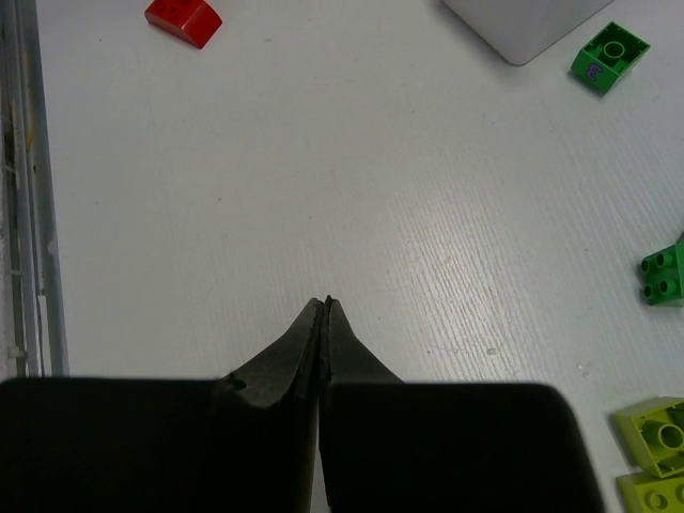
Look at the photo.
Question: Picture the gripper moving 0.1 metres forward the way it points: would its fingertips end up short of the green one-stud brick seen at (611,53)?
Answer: Yes

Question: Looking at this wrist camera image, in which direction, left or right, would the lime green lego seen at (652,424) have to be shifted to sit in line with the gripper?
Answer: left

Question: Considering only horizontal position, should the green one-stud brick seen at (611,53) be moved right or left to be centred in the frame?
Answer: left

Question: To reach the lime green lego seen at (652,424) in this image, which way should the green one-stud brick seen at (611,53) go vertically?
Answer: down

